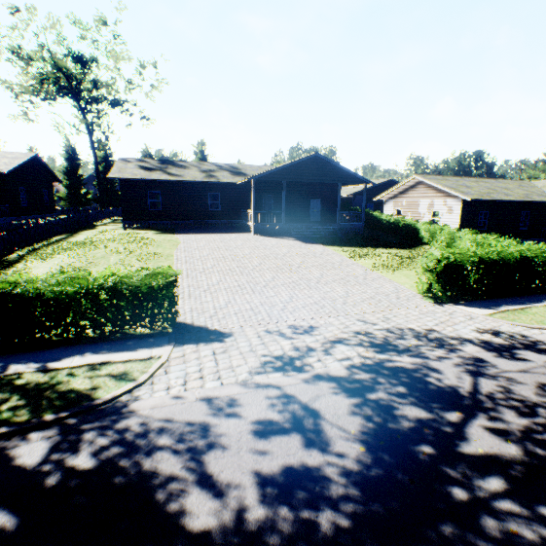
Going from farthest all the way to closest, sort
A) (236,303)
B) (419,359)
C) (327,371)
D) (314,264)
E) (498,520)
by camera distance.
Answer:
1. (314,264)
2. (236,303)
3. (419,359)
4. (327,371)
5. (498,520)

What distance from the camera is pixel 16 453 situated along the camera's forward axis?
5.08 m

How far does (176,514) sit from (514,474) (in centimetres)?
474

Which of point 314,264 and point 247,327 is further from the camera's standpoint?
point 314,264

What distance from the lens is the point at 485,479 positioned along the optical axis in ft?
14.5

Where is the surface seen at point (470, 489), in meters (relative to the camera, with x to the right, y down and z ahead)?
(2.73, 2.97, 4.29)

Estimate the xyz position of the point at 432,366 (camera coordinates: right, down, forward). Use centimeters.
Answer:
(388, 225, 747)

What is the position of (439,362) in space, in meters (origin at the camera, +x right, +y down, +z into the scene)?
(4.15, 2.21, 7.64)

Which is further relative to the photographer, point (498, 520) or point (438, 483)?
point (438, 483)

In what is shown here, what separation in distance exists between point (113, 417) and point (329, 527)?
410 cm

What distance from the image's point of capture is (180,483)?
448cm

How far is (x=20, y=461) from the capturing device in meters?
4.91

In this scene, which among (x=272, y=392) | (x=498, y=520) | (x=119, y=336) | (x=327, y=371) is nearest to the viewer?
(x=498, y=520)

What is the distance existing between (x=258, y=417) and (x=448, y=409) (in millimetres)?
3629

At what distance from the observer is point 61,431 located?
549 cm

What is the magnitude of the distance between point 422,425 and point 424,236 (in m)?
22.2

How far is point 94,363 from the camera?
7553 mm

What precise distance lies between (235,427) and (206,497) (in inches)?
51.8

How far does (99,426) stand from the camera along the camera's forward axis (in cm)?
560

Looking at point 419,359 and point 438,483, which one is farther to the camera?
point 419,359

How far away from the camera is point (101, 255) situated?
16.7 m

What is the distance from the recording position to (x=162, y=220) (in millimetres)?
27420

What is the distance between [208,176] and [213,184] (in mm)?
774
